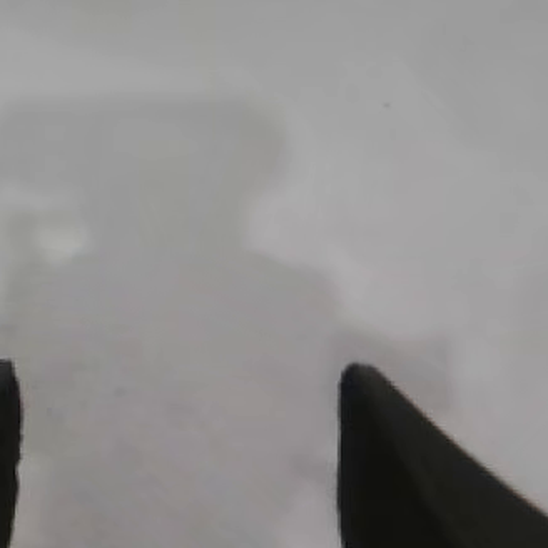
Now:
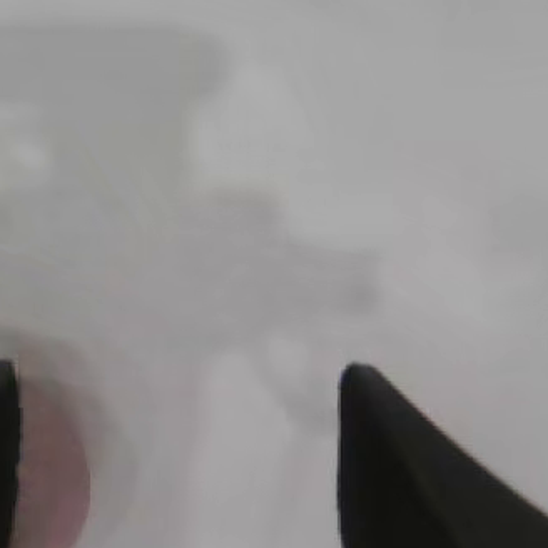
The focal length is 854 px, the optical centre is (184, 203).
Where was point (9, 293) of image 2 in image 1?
[58, 514]
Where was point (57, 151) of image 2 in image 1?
[115, 350]
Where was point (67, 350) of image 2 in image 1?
out of view
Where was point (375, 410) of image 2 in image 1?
on the gripper
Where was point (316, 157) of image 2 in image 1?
[407, 357]
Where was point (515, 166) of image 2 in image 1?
out of view
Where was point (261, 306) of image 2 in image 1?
hidden
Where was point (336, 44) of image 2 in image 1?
[426, 229]
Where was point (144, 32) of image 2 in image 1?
[211, 218]
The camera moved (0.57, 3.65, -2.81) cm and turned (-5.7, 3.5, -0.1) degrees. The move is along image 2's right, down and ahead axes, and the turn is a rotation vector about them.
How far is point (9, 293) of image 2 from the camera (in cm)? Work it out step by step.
Match in image 1: (58, 514)
Lens distortion: small
With the camera's turn undone = (58, 514) rotated by (5.7, -3.5, 0.1) degrees = (8, 423)
Disparity in y = 423 - 293 = 130 px
Pixels from centre = 423 - 203 = 220 px
Depth = (focal length · move down - pixels from centre · move ahead) / disparity = (854 · 3.65 - 220 · (-2.81)) / 130 = (3117.1 - (-618.2)) / 130 = 3735.3 / 130 = 28.7 cm
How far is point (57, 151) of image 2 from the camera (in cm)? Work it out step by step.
Match in image 1: (115, 350)
Lens distortion: small
With the camera's turn undone = (115, 350) rotated by (5.7, -3.5, 0.1) degrees = (63, 264)
Disparity in y = 264 - 151 = 113 px
Pixels from centre = 264 - 203 = 61 px
Depth = (focal length · move down - pixels from centre · move ahead) / disparity = (854 · 3.65 - 61 · (-2.81)) / 113 = (3117.1 - (-171.41)) / 113 = 3288.51 / 113 = 29.1 cm
